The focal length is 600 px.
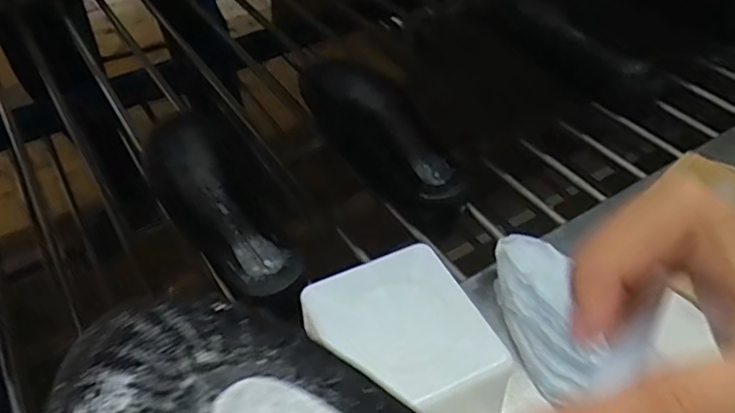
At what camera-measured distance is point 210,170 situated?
1.962ft

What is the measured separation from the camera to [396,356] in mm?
350

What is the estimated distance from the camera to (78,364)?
13.7cm

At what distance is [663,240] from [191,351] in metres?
0.12

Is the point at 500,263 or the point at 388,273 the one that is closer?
the point at 388,273

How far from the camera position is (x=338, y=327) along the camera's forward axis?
36.9cm

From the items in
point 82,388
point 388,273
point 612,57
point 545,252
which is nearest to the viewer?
point 82,388

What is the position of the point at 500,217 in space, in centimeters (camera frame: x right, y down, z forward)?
(21.2, 1.8, 95.9)

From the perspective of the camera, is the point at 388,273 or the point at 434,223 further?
the point at 434,223

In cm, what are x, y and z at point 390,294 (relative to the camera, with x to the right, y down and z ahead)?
(1.5, 5.6, 38.1)

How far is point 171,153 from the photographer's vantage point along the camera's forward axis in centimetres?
60.8

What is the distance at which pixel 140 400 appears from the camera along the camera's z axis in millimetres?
135

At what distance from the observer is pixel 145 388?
5.40 inches

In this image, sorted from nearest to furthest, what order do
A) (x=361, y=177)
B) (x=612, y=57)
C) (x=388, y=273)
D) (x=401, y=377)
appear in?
(x=401, y=377), (x=388, y=273), (x=361, y=177), (x=612, y=57)

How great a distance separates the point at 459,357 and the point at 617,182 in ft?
2.13

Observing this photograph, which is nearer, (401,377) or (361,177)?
(401,377)

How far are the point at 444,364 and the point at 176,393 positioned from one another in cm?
23.0

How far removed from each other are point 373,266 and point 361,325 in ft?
0.16

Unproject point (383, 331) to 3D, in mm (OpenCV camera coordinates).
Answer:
(9, 75, 362)

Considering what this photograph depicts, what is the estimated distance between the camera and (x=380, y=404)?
0.16 meters

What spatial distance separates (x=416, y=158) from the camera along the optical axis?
0.62m

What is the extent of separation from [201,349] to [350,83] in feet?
1.87

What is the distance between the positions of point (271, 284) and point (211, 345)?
37.3cm
